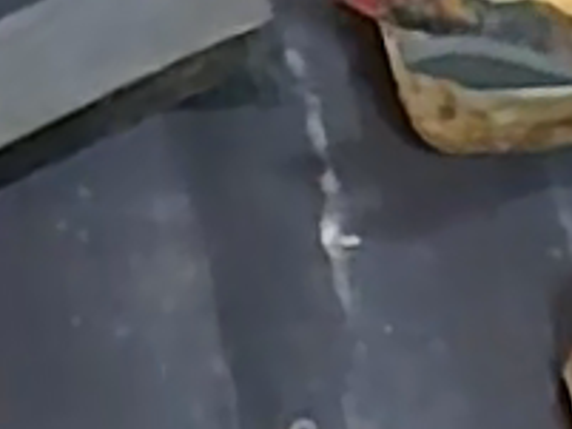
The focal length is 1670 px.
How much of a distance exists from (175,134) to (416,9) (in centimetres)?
12.8

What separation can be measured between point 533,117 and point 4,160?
0.190m

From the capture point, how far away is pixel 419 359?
650mm

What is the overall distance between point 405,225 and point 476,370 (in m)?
0.064

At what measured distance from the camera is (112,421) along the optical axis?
0.591 metres

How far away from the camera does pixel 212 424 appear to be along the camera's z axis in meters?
0.595

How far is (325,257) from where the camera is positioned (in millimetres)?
671

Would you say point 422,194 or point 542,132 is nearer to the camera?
point 542,132

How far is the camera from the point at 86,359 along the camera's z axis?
23.72 inches

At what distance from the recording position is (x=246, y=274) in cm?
64.2

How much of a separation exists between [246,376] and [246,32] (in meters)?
0.128

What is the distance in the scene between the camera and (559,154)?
25.17 inches

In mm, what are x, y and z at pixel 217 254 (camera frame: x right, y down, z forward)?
(-26, 15, 636)

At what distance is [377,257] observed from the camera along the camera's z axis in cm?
66.5

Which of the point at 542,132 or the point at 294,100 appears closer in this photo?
the point at 542,132

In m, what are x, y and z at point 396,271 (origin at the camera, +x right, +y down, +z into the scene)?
(0.043, 0.022, 0.662)

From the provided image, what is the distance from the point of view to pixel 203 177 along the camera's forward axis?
649 millimetres

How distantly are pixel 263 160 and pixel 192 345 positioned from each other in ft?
0.316

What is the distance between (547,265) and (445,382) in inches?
2.31

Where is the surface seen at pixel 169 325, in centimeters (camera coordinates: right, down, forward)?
(-4.3, 4.1, 61.4)
